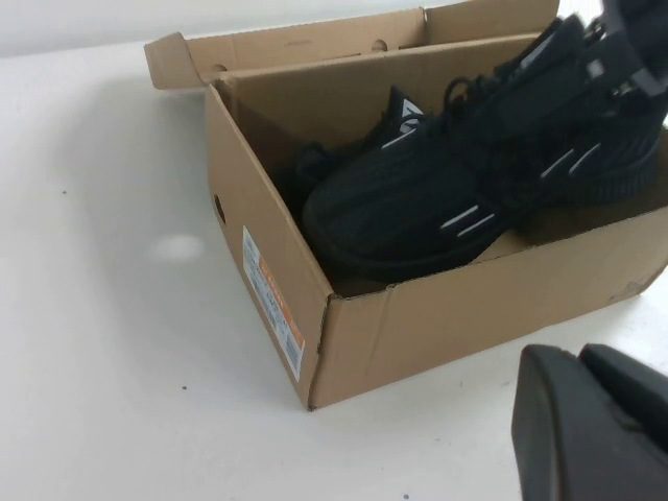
Less than 30 cm from the camera: is that where the spot at pixel (180,22) is? no
What's the distance to the spot at pixel (412,300) from the camera position? roughly 36.3 cm
Which is farther from the spot the photo was taken from, the spot at pixel (305,392) or the spot at pixel (610,44)? the spot at pixel (305,392)
